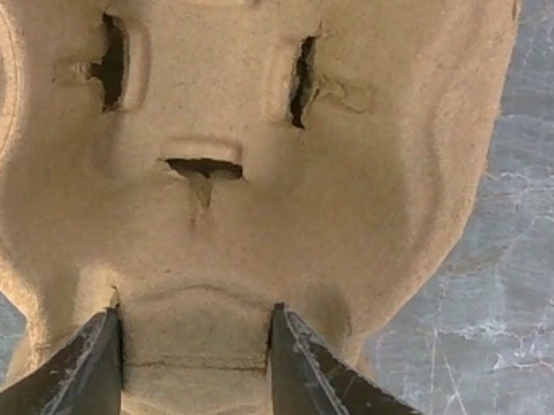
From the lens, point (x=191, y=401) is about 15.0 cm away.
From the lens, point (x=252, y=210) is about 16.4 cm away.
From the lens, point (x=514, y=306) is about 26.9 cm away.
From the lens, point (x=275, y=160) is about 17.3 cm away.
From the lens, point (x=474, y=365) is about 27.2 cm away.
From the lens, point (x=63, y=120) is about 14.6 cm away.
